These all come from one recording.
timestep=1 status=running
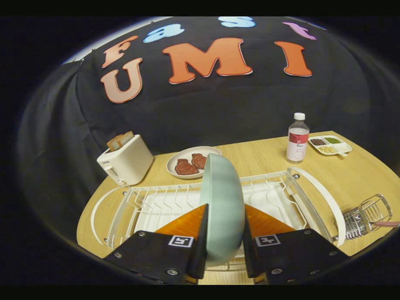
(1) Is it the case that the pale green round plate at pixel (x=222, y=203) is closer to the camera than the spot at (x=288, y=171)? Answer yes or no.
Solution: Yes.
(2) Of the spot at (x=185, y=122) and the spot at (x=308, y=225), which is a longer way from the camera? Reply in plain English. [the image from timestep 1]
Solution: Of the two, the spot at (x=185, y=122) and the spot at (x=308, y=225), the farther is the spot at (x=185, y=122).
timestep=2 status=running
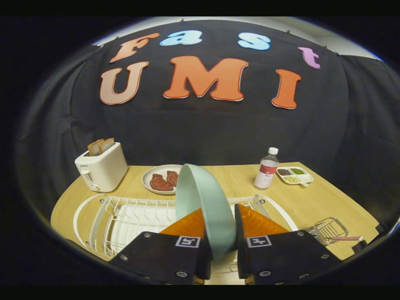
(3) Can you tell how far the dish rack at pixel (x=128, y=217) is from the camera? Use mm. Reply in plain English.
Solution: The estimated depth of the dish rack at pixel (x=128, y=217) from the camera is 306 mm.
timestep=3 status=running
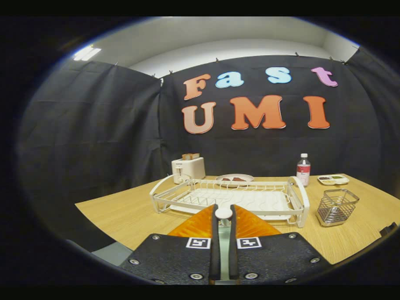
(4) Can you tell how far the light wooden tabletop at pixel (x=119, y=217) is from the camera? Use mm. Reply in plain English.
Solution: The range from the camera to the light wooden tabletop at pixel (x=119, y=217) is 354 mm.
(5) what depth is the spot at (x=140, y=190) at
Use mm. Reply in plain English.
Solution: The depth at the spot at (x=140, y=190) is 653 mm.
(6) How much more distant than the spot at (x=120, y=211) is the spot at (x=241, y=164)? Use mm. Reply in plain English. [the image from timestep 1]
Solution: The spot at (x=241, y=164) sits deeper in the scene than the spot at (x=120, y=211), by 167 mm.
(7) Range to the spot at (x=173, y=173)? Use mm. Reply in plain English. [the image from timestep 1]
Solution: The estimated depth of the spot at (x=173, y=173) from the camera is 433 mm.
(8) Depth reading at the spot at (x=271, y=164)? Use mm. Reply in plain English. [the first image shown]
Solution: The distance between the lens and the spot at (x=271, y=164) is 394 mm.
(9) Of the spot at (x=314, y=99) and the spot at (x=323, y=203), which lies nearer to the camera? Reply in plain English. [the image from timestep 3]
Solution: Comparing how far the spot at (x=314, y=99) and the spot at (x=323, y=203) are from the camera, the nearer is the spot at (x=323, y=203).
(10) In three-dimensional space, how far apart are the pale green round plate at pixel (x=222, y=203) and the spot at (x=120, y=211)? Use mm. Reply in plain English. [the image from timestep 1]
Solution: The pale green round plate at pixel (x=222, y=203) and the spot at (x=120, y=211) sit about 287 mm from each other.
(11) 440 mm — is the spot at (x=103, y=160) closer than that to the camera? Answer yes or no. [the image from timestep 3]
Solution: No.
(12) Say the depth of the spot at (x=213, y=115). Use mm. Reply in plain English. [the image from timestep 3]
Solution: In camera coordinates, the spot at (x=213, y=115) has a depth of 984 mm.
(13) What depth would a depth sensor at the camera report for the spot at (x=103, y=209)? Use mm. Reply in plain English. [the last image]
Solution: In camera coordinates, the spot at (x=103, y=209) has a depth of 396 mm.
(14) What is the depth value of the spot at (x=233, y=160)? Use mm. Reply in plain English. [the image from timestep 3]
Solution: The image puts the spot at (x=233, y=160) at a depth of 905 mm.
